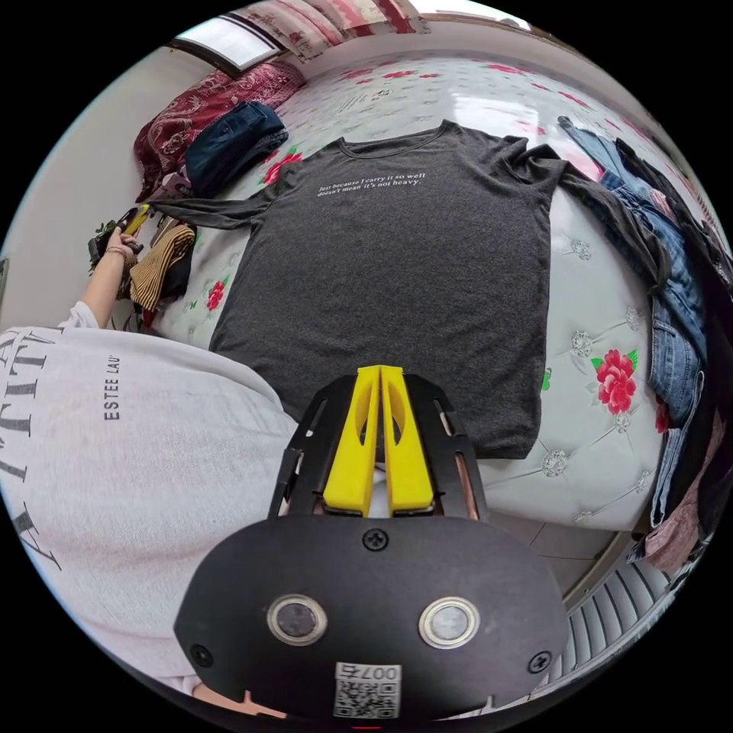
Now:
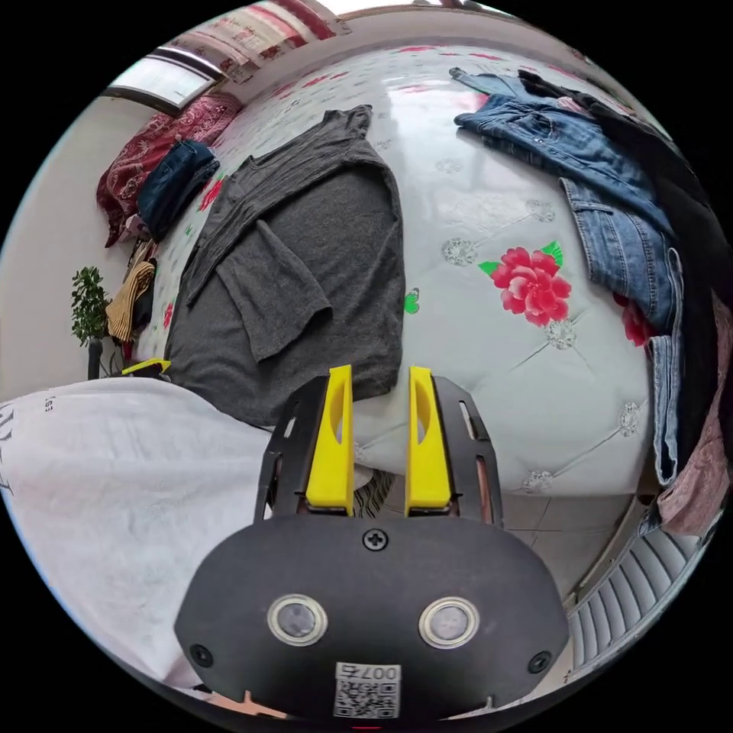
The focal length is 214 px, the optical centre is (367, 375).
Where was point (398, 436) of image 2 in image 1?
[513, 484]
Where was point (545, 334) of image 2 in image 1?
[615, 420]
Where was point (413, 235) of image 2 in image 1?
[552, 315]
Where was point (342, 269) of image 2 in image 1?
[491, 329]
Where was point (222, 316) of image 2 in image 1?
[316, 326]
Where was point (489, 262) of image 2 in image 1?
[597, 358]
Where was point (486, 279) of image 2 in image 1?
[593, 372]
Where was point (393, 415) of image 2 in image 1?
[512, 470]
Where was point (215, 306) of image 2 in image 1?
[302, 310]
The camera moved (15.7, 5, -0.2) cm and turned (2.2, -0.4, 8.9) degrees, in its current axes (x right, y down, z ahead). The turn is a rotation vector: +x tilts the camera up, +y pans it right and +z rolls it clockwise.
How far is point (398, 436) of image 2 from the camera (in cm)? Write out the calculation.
Match in image 1: (513, 484)
Lens distortion: too large to triangulate
Depth by eye ≈ 19.0 cm
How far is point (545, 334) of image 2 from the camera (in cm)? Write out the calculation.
Match in image 1: (615, 420)
Lens distortion: too large to triangulate
Depth by eye ≈ 14.8 cm
